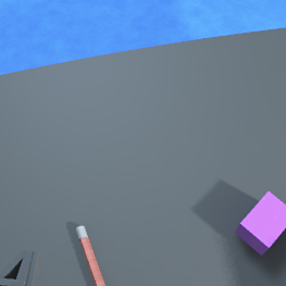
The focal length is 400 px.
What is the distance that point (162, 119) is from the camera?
409mm

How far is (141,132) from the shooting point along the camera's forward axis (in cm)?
40.2

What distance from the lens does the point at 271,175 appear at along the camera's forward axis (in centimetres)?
37.4

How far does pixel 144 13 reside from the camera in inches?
62.67
